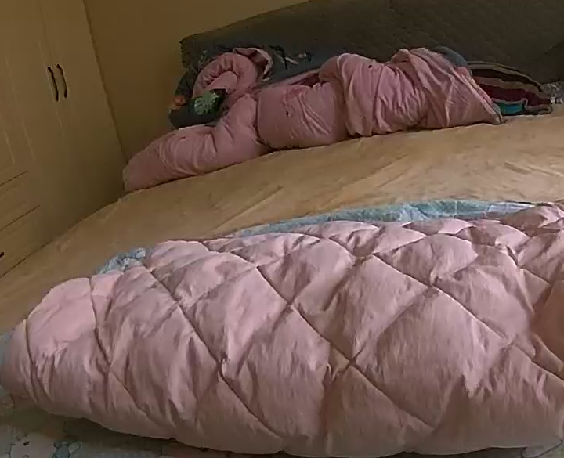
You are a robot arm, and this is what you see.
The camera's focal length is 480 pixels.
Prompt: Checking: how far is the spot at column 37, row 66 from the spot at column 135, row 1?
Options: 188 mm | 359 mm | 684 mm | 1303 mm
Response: 684 mm

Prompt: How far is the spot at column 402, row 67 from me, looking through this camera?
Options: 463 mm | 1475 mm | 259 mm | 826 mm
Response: 1475 mm

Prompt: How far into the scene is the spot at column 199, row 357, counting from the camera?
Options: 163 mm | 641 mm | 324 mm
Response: 324 mm

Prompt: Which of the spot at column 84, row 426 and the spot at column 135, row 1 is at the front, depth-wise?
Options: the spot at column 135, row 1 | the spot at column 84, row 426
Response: the spot at column 84, row 426

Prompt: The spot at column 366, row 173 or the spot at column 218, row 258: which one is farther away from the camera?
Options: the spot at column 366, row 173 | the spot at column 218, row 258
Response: the spot at column 366, row 173

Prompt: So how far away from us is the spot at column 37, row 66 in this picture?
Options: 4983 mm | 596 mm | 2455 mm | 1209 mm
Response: 2455 mm

